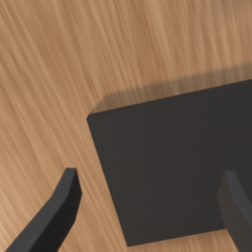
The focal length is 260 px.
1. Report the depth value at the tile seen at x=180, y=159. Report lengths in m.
roughly 0.168m
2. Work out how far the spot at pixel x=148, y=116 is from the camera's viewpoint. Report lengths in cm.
roughly 15.8cm
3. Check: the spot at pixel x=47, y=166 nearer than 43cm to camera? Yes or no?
yes
